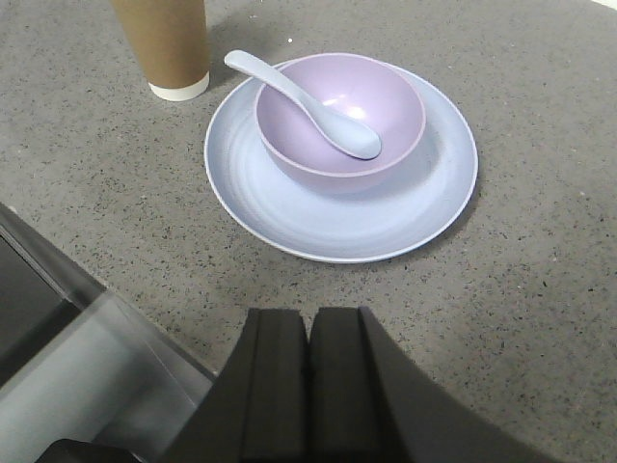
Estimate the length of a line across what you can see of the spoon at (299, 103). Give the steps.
True size ≈ 14.9 cm
Edge pixels: (224, 57), (378, 153)
Apparent size = sqrt((378 - 224)^2 + (153 - 57)^2) = 181 px
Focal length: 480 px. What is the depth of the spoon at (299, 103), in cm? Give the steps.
Depth = focal length * true size / apparent size = 480 * 14.9 / 181 = 39.5 cm
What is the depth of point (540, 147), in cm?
44.0
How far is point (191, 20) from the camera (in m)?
0.404
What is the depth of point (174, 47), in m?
0.411
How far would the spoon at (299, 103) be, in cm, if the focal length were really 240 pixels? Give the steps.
Depth = focal length * true size / apparent size = 240 * 14.9 / 181 = 19.8 cm
